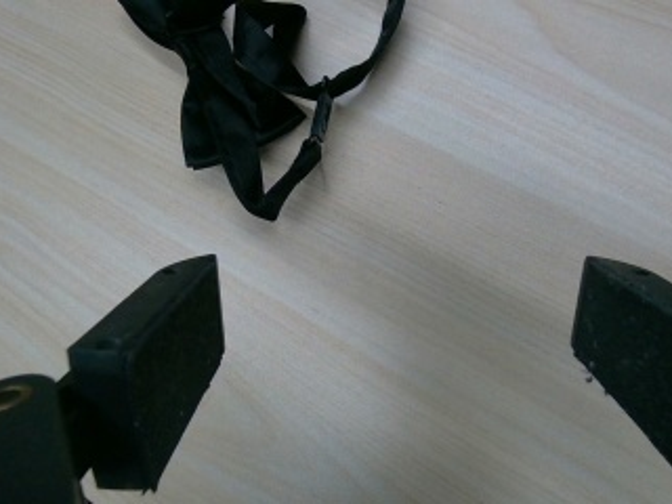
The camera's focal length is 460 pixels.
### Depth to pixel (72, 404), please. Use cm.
approximately 6.6 centimetres

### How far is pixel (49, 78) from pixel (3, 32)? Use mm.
approximately 38 millimetres

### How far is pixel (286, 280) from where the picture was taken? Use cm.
approximately 17.8 centimetres

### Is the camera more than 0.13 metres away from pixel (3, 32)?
yes

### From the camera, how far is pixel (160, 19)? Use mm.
approximately 189 millimetres

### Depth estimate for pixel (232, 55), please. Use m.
approximately 0.171 metres

